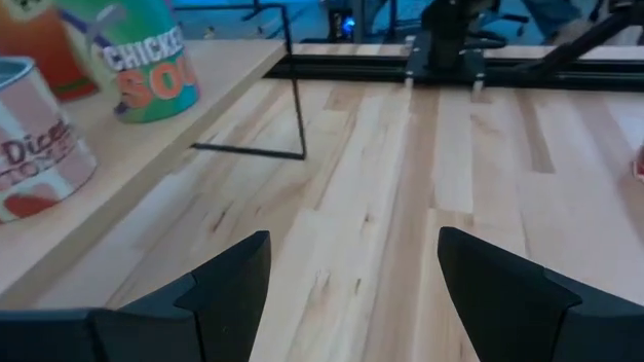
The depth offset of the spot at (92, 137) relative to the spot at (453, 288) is 0.125 m.
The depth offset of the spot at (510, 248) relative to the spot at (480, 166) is -0.091 m.
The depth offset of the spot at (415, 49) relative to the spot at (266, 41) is 0.274 m.
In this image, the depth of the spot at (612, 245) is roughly 0.291 m.
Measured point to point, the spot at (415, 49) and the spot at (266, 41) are 0.371 m apart.
